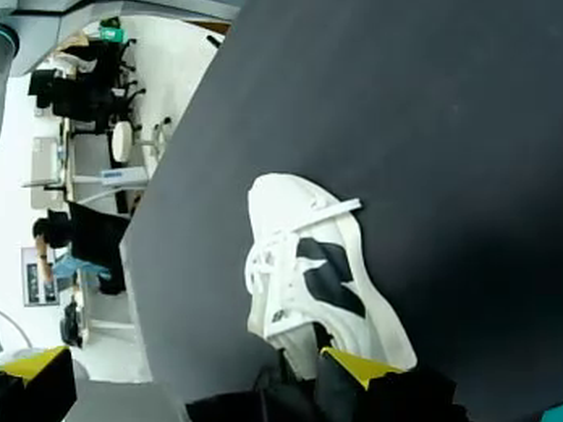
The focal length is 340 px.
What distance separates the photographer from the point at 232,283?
562 millimetres

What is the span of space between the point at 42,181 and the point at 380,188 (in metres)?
3.49

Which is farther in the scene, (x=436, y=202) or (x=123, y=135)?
(x=123, y=135)

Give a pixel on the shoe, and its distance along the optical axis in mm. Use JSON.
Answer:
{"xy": [313, 290], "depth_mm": 307}

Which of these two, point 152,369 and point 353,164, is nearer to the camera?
point 353,164

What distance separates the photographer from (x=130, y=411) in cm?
15.2

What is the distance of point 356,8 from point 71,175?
3.23 meters

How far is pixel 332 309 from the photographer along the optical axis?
296 millimetres

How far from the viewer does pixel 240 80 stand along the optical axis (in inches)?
20.82

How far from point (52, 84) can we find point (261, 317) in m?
3.48

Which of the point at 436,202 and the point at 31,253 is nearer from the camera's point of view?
the point at 436,202

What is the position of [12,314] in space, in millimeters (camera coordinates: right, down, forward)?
(-2357, 944, 2256)

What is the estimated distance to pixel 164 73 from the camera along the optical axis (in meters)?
2.74

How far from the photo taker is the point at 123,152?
7.950ft

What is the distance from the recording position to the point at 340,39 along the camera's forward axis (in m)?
0.37

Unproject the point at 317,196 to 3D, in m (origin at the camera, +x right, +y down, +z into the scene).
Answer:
(0.040, -0.016, 0.373)

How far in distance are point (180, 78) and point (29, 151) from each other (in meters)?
2.15

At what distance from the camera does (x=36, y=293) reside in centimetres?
248.7
